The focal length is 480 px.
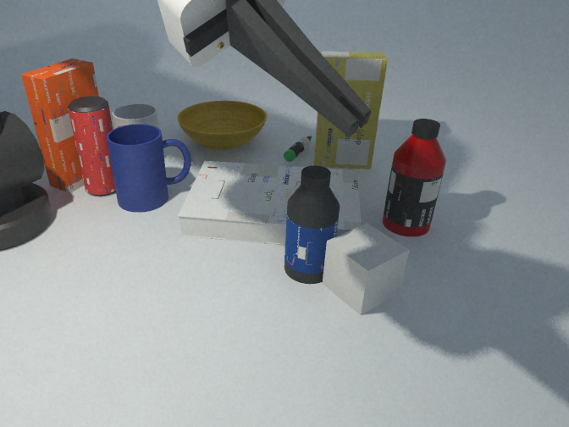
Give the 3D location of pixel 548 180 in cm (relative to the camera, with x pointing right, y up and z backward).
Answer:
(40.0, 5.0, -77.1)

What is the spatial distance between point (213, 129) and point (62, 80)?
310 millimetres

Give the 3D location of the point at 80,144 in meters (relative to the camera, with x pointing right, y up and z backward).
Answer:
(-0.278, 0.094, -0.639)

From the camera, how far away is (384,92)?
43.15 inches

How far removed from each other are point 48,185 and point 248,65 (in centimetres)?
69.7

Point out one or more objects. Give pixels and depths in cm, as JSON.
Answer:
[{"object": "bottle", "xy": [415, 181], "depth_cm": 58.8}, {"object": "book", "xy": [256, 202], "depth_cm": 62.8}, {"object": "can", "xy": [93, 142], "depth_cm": 63.6}, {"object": "mug", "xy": [142, 166], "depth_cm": 61.8}]

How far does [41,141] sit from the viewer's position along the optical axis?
660 mm

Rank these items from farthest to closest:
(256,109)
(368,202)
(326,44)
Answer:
(326,44) → (256,109) → (368,202)

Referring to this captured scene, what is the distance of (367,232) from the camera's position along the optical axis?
1.739 feet

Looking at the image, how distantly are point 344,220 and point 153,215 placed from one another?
0.255 metres

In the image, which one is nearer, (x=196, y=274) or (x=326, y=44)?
(x=196, y=274)

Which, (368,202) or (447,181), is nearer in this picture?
(368,202)

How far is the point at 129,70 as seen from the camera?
1.195 metres

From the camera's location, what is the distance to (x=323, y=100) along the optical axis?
0.283 m

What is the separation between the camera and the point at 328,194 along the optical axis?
0.502m

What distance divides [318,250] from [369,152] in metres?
0.297

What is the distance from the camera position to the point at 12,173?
553mm

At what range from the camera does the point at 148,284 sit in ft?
1.744
